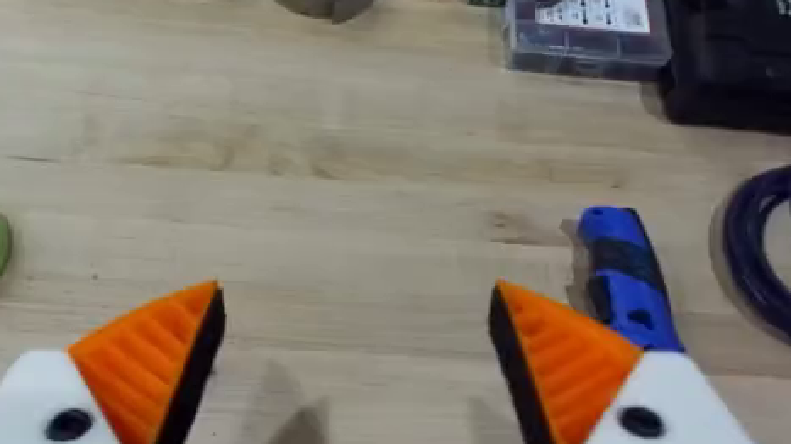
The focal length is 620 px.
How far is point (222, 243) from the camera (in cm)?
45.7
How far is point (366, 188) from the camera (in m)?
0.480
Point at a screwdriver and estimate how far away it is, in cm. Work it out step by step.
Location: (624, 278)
Edges: (589, 293), (660, 272)
Size in pixels = √((660 - 589)² + (293 - 272)²) = 74 px
Physical size ≈ 4.8 cm
Depth = focal length × physical size / size in pixels = 620 × 4.8 / 74 = 40.2 cm
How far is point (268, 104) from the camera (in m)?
0.506
